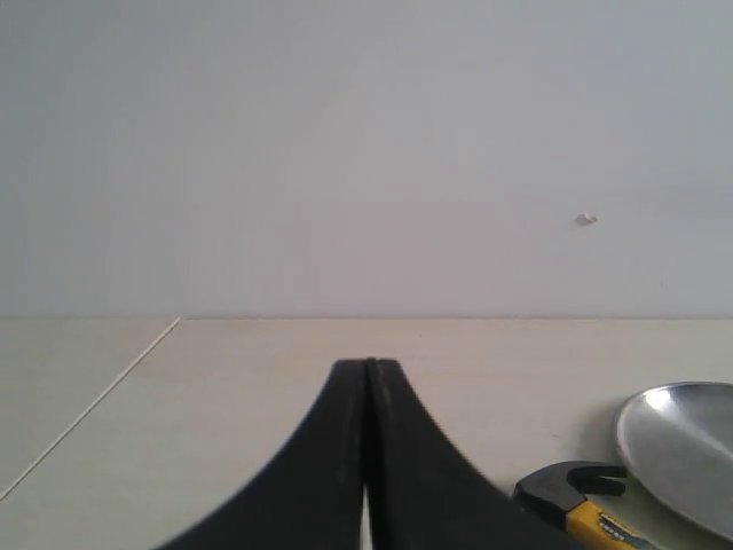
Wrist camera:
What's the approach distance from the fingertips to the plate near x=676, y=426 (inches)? 11 inches
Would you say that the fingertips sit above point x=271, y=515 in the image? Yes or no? yes
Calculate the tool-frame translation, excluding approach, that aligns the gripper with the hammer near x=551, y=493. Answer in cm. right: 13 centimetres, down: 22 centimetres
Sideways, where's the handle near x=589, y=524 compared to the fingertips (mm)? right: 141 millimetres
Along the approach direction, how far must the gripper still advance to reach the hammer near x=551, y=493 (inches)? 8 inches
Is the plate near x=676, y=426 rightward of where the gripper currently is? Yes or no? yes
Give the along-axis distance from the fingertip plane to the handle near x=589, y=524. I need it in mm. 178 millimetres
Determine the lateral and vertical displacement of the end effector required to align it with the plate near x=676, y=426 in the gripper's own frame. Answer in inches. right: 10 inches, down: 9 inches
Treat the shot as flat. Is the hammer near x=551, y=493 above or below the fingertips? below
